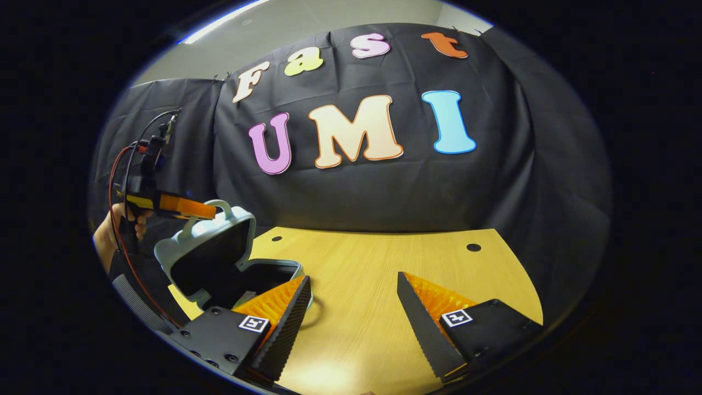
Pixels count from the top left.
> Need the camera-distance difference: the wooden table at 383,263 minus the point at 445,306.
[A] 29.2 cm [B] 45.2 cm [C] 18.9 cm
B
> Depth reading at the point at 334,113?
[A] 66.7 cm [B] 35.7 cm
A
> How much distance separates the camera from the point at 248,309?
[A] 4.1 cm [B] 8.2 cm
B
